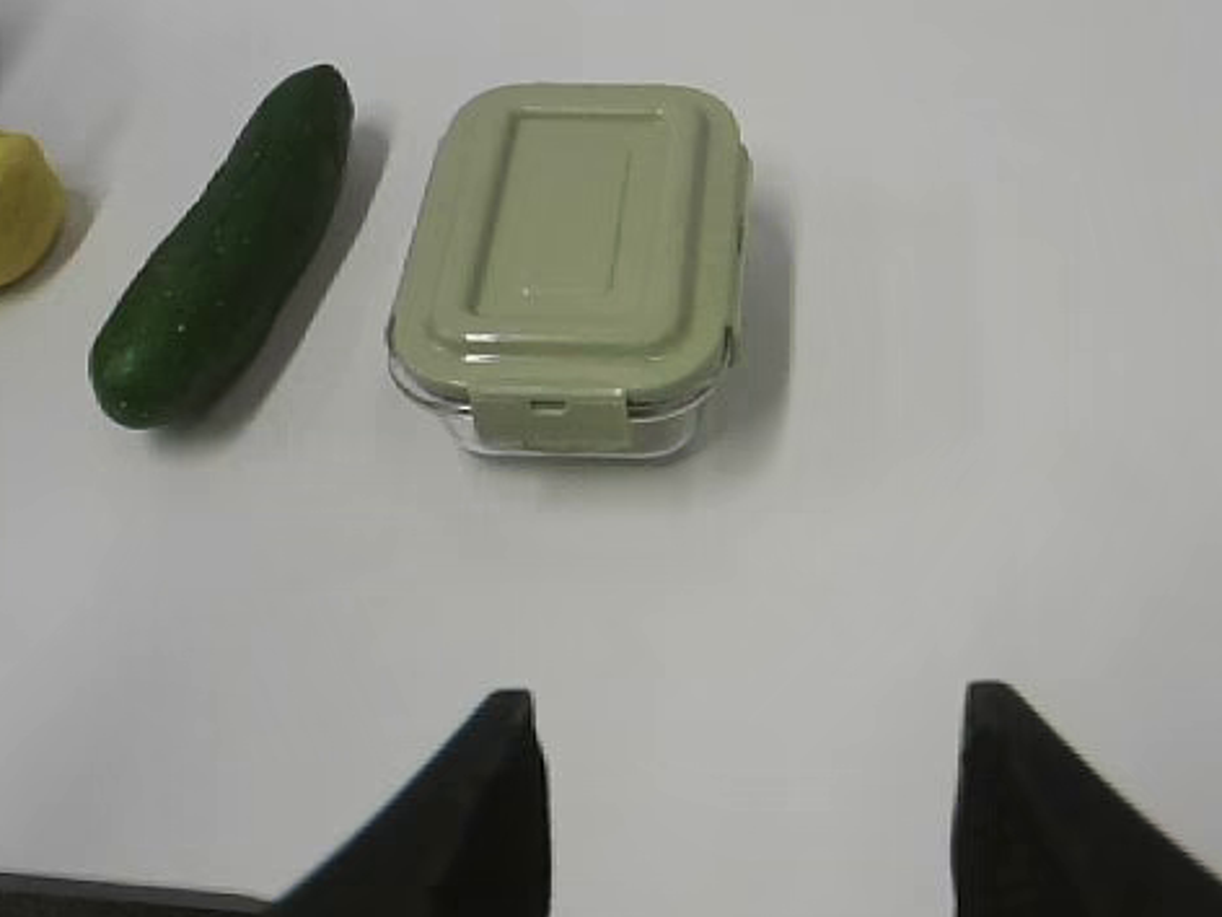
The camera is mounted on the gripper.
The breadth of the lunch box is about 0.106 metres.
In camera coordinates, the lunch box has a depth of 0.391 metres.
